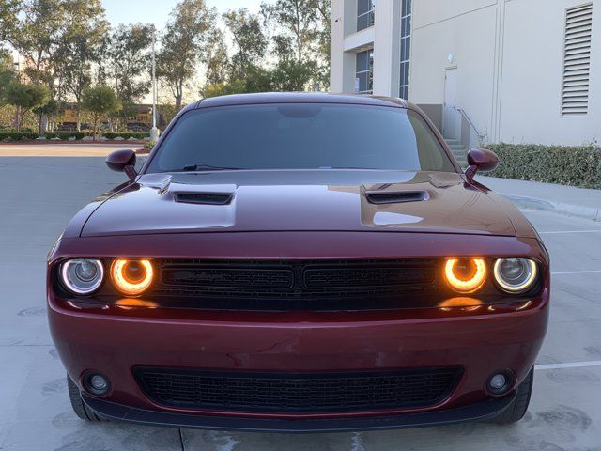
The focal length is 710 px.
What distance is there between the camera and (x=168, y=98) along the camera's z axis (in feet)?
226

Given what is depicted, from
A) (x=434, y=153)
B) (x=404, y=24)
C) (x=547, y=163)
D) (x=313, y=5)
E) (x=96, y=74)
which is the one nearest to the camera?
(x=434, y=153)

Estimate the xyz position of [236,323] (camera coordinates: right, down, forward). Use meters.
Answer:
(-0.21, 0.32, 2.34)

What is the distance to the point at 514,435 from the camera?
3.00 meters

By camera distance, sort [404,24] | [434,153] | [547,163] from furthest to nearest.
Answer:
[404,24] → [547,163] → [434,153]

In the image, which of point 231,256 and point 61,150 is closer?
point 231,256

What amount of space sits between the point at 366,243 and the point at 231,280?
1.58 feet

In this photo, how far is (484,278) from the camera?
252cm

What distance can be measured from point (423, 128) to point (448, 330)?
204 cm

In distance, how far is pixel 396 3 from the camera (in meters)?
28.9

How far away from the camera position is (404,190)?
3.05 metres

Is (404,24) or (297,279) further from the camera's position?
(404,24)

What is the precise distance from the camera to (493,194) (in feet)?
10.5

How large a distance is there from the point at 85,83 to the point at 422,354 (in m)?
71.1

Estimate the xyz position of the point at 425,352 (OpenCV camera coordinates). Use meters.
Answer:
(0.42, 0.42, 2.36)

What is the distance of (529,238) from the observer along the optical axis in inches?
104

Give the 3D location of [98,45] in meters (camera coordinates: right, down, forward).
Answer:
(-19.39, -17.23, 68.00)

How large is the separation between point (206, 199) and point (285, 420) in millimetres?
973

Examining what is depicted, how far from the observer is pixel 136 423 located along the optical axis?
8.15 feet

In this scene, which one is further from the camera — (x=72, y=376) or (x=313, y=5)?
(x=313, y=5)

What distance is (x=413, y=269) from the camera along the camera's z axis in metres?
2.47

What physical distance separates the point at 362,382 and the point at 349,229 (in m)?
0.53

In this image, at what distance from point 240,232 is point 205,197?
1.74ft
